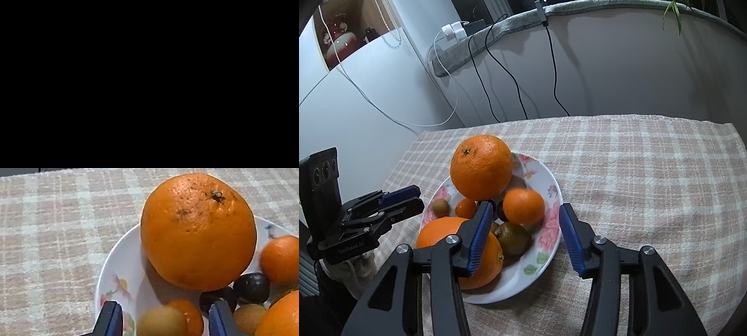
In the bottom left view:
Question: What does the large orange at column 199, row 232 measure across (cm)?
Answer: 7.0 cm wide.

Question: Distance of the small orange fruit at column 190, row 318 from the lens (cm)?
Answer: It's 17.3 cm away.

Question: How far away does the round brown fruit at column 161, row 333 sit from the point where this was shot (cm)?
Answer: Looks like 15.3 cm.

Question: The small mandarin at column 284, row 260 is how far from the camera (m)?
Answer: 0.196 m, roughly.

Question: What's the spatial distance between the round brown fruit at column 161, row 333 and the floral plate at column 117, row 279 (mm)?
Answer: Estimated: 43 mm.

